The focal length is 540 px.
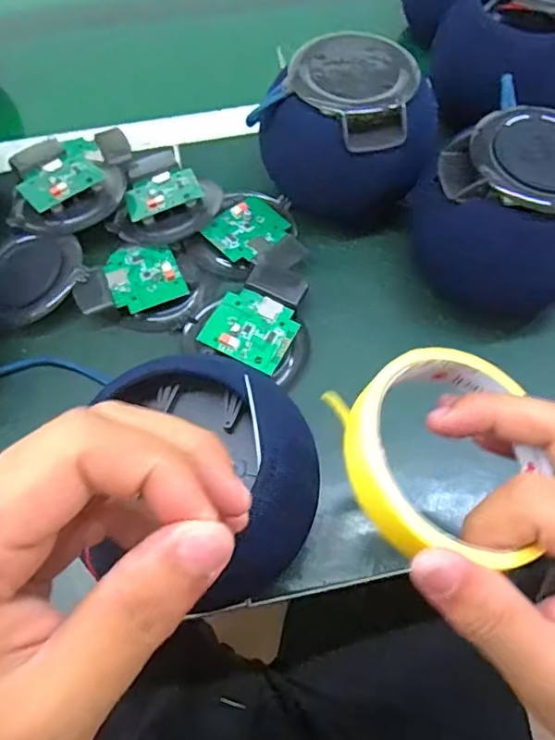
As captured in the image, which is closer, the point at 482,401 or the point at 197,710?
the point at 482,401

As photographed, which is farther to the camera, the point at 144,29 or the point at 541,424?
the point at 144,29

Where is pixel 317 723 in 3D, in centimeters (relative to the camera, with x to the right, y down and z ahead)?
(3.1, 26.8, 40.8)

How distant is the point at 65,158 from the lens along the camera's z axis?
45.0 cm

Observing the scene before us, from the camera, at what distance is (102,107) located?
643mm

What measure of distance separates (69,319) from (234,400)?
0.184 metres

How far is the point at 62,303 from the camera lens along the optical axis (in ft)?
1.309

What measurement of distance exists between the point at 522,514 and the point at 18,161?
462mm

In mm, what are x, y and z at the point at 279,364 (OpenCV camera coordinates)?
(2, -4, 379)

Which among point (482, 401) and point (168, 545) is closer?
point (168, 545)

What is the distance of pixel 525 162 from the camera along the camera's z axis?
33.6 centimetres

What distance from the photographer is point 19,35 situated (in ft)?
1.948

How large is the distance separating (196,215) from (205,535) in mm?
330

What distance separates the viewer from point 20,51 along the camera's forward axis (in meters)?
0.597

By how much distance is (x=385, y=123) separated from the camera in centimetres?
37.3

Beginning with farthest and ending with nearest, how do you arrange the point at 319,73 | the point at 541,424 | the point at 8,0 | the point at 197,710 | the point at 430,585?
the point at 8,0, the point at 197,710, the point at 319,73, the point at 541,424, the point at 430,585

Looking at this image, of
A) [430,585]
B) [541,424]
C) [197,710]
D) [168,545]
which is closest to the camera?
[168,545]

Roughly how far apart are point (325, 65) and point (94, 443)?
0.351 m

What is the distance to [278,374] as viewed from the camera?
38.0cm

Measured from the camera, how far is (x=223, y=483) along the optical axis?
0.541 ft

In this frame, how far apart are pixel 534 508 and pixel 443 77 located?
42.2 centimetres

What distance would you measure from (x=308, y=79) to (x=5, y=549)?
36.2cm

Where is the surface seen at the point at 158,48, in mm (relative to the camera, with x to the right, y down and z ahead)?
(-141, -383, 640)
